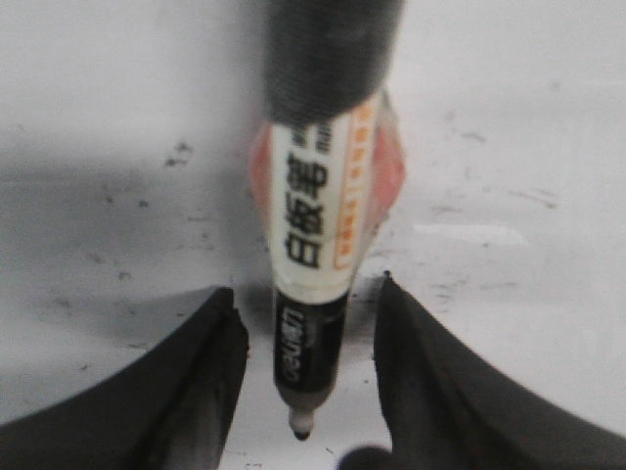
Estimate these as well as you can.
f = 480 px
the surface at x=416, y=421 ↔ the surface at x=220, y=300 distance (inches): 1.8
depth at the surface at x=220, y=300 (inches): 4.1
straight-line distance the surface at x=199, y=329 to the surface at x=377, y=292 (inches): 1.7
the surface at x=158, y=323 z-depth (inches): 4.6
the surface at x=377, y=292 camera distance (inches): 4.4
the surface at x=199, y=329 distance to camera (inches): 3.7
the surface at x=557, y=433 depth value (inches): 2.5
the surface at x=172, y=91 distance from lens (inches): 3.4
